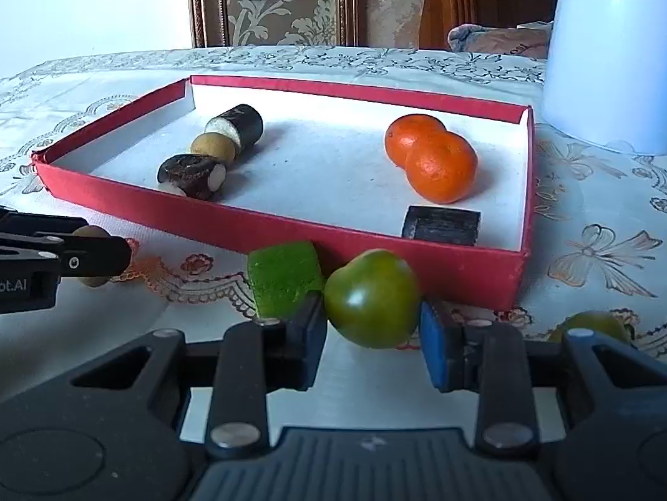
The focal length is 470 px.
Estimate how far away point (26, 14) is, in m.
0.794
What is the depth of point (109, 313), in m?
0.196
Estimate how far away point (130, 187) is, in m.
0.238
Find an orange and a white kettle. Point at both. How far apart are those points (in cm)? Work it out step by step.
Orange: at (404, 132), depth ~ 30.6 cm
White kettle: at (626, 73), depth ~ 34.1 cm
Offset in the image plane ~ 20.1 cm
Depth offset = 34.1 - 30.6 = 3.5 cm
Total distance = sqrt(offset in the image plane**2 + depth offset**2) = sqrt(20.1**2 + 3.5**2) = 20.4 cm
